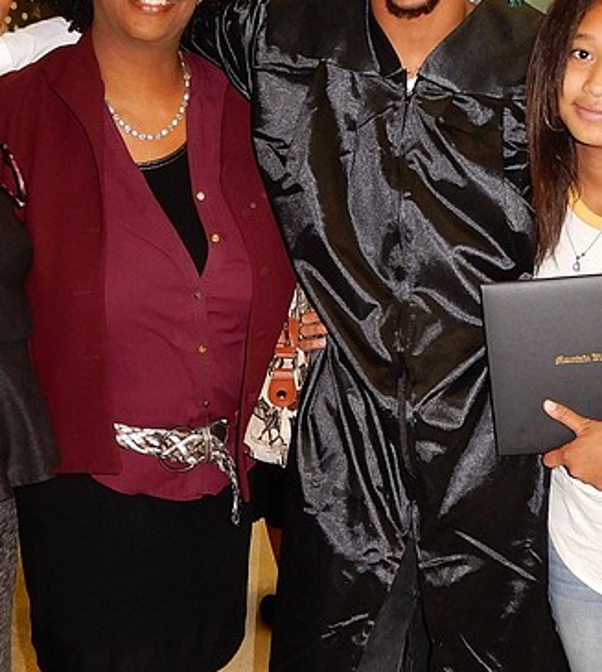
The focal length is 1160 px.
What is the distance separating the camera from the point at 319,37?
5.22 feet

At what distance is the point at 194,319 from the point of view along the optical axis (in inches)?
63.7

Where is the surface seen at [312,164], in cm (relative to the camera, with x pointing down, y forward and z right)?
(-23, 155, 1)

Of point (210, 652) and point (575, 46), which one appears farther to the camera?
point (210, 652)

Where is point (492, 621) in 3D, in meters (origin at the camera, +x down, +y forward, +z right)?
(0.39, 1.54, 0.26)

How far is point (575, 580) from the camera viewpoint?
149 cm

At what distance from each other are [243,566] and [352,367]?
44 centimetres

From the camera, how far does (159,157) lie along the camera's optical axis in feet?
5.46

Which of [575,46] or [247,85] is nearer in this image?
[575,46]

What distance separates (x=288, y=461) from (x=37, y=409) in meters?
0.34

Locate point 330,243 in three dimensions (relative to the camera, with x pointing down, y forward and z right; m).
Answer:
(-0.12, 1.53, 0.04)

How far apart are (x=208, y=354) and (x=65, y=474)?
0.26 meters

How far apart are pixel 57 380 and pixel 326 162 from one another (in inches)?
18.2

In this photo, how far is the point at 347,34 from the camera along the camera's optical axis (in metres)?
1.57

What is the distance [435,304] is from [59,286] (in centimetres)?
50

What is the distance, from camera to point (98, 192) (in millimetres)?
1581

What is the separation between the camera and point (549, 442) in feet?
4.63

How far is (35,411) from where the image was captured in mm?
1482

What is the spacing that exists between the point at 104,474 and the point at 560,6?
85 cm

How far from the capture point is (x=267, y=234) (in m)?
1.67
